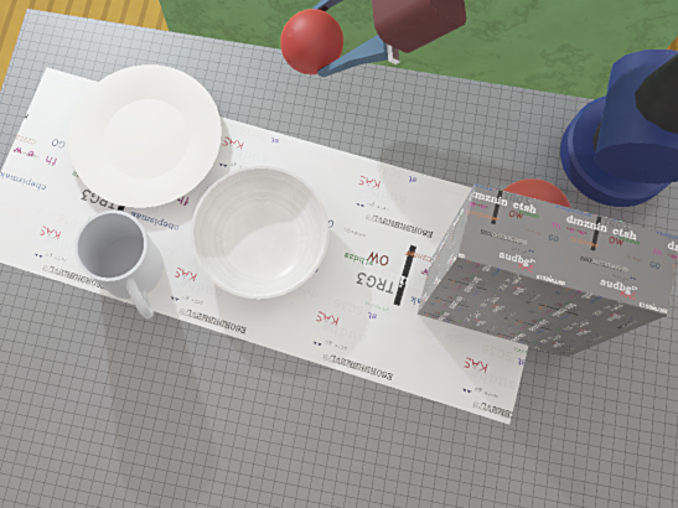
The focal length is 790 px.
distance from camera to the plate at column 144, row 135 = 0.884 m
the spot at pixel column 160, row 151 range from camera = 0.880 m
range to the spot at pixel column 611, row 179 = 0.856 m
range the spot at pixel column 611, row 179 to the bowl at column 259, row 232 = 0.376 m
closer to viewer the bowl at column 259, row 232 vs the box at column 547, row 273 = the box
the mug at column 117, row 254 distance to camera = 0.848 m
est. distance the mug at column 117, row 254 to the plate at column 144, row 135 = 0.142 m
